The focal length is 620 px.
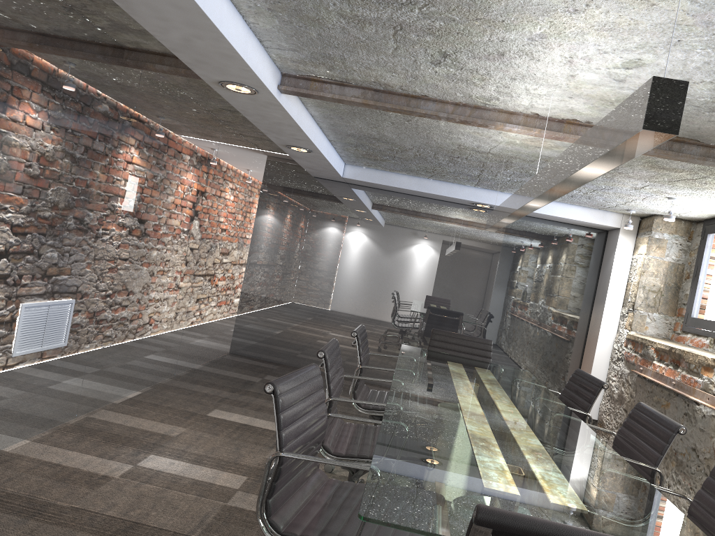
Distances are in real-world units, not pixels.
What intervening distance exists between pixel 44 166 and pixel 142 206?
3.51 feet

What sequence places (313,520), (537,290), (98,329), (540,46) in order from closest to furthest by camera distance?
1. (313,520)
2. (540,46)
3. (98,329)
4. (537,290)

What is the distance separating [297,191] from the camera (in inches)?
258

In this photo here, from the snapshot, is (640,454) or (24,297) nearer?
(640,454)

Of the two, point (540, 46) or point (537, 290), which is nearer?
point (540, 46)

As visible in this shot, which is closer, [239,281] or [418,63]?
[418,63]

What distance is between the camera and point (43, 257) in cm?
306

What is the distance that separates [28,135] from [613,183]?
3.78 m

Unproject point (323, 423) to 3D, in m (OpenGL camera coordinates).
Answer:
(-0.12, -0.57, -2.26)

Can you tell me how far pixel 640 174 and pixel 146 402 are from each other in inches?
144

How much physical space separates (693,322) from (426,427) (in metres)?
3.86

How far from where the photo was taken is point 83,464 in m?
3.04

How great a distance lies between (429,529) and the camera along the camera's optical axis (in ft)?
4.37

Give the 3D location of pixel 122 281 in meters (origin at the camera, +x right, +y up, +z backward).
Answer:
(-1.49, -0.09, -3.92)

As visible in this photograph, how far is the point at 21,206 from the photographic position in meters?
2.82

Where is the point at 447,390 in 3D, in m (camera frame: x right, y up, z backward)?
(0.44, -0.59, -3.00)

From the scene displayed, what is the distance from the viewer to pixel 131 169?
3.76 m

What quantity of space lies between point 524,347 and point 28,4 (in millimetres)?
5161

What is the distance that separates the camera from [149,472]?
3106mm

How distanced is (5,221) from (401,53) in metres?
1.88

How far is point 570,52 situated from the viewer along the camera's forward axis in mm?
2285

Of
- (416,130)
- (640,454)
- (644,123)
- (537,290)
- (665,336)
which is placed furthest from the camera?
(537,290)

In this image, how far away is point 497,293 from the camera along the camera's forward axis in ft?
20.7
